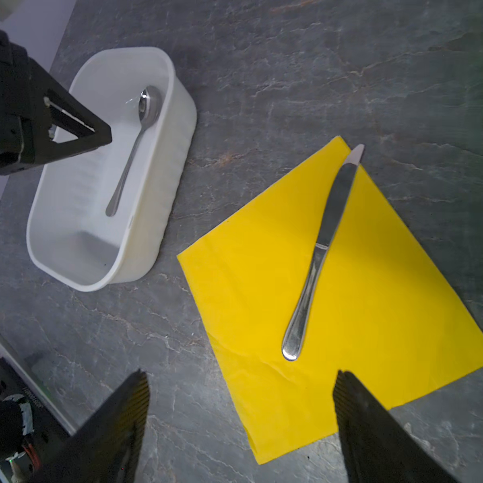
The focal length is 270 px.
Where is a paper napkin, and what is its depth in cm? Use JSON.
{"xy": [393, 293], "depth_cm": 21.5}
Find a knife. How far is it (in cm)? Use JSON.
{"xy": [322, 246], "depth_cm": 24.2}
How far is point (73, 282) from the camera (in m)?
0.27
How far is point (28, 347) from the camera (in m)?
0.39
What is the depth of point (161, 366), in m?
0.29
